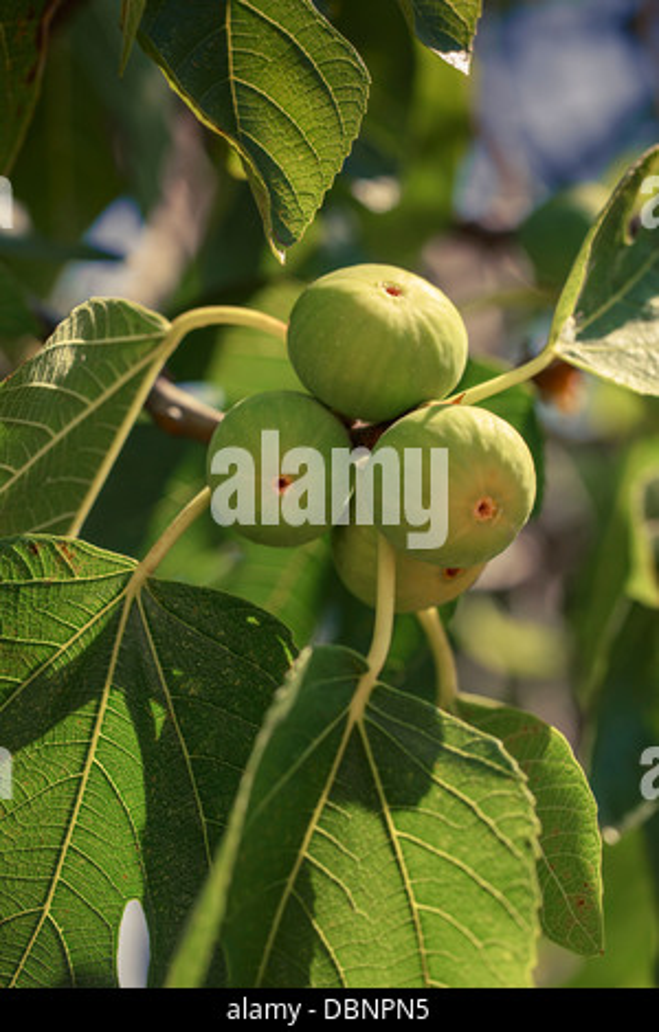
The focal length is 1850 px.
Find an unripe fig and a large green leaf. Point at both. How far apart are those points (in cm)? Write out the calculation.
Unripe fig: pixel (376, 341), depth ≈ 40.7 cm
Large green leaf: pixel (370, 846), depth ≈ 39.6 cm
Difference across the image ≈ 10.9 cm
Depth difference = 40.7 - 39.6 = 1.1 cm
Straight-line distance = √(difference across the image² + depth difference²) = √(10.9² + 1.1²) = 11.0 cm
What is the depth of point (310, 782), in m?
0.391
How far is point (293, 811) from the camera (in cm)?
38.7
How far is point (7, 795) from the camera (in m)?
0.406
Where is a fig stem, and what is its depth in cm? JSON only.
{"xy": [378, 629], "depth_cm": 40.9}
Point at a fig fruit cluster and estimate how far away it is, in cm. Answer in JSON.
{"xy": [385, 394], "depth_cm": 41.0}
